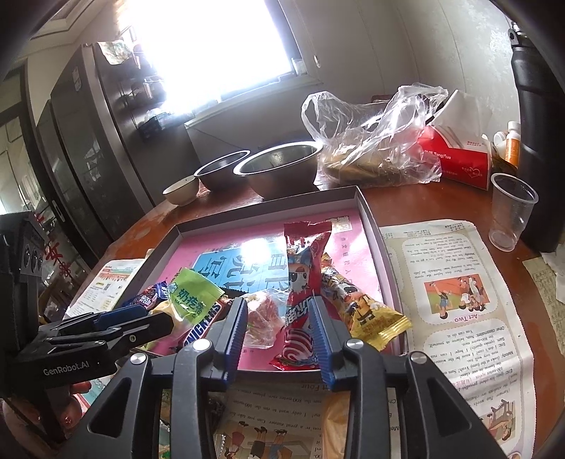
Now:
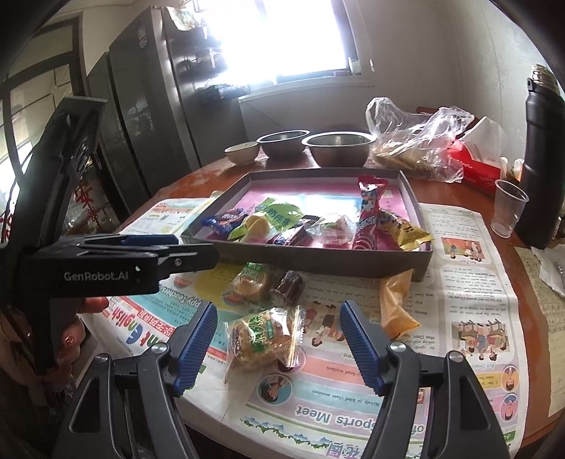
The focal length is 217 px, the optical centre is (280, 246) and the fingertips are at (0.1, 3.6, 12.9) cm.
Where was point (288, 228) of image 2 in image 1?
[202, 317]
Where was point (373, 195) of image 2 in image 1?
[306, 260]
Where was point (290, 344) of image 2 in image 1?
out of view
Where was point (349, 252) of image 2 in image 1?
[271, 373]
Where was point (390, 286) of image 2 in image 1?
[332, 419]
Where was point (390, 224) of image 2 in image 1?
[338, 303]
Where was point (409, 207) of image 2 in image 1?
[373, 244]
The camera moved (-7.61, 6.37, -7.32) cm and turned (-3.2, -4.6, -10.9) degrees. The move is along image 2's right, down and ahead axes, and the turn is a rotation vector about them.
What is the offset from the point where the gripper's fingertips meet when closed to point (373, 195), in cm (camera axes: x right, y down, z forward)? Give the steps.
Match in image 1: (306, 260)
Lens distortion: too large to triangulate
Depth by eye ≈ 22.3 cm
Right of the camera ≈ 10.5 cm
Down from the camera ≈ -5.8 cm
From the fingertips = (right, down, depth) − fingertips = (10.5, -5.8, 22.3) − (0.1, 3.6, 12.9) = (10.4, -9.4, 9.4) cm
Between the fingers? no
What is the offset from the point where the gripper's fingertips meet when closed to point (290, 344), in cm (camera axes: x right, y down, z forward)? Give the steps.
Match in image 1: out of view, so can't triangulate
Depth by eye ≈ 14.4 cm
Right of the camera ≈ 0.7 cm
Down from the camera ≈ 7.0 cm
From the fingertips = (right, down, depth) − fingertips = (0.7, 7.0, 14.4) − (0.1, 3.6, 12.9) = (0.6, 3.4, 1.5) cm
Between the fingers? no
